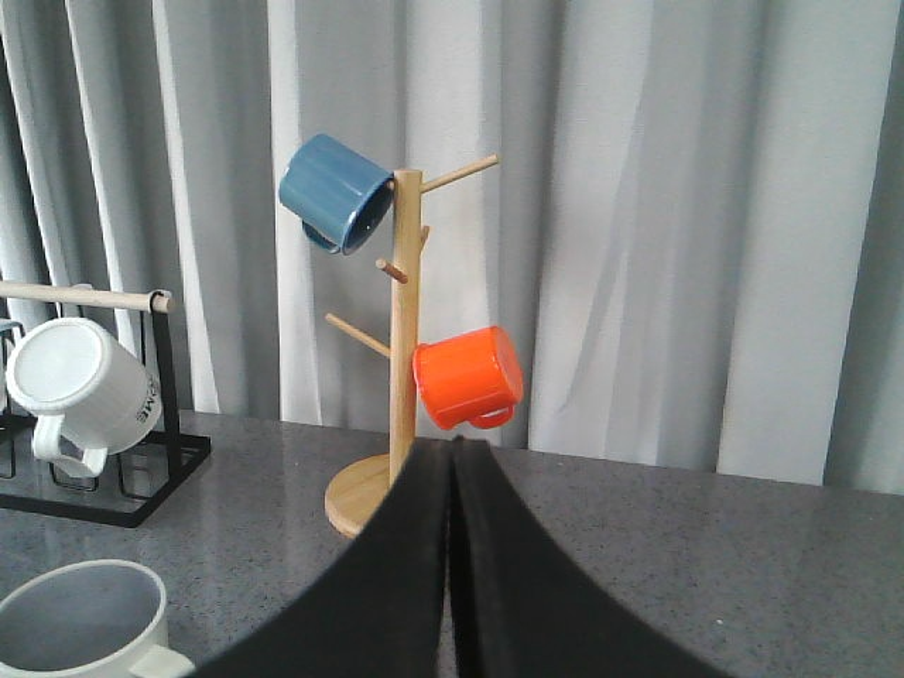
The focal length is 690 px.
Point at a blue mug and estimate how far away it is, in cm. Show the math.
Location: (341, 194)
Edge pixels: (287, 169), (377, 222)
Span in pixels = √((377 - 287)² + (222 - 169)²) = 104 px
Physical span ≈ 8.1 cm
Distance from the camera = focal length × physical span / span in pixels = 690 × 8.1 / 104 = 53.7 cm
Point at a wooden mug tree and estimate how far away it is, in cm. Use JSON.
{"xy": [362, 483], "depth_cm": 62.5}
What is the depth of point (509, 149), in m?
0.638
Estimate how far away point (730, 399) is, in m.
0.661
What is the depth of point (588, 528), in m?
0.591
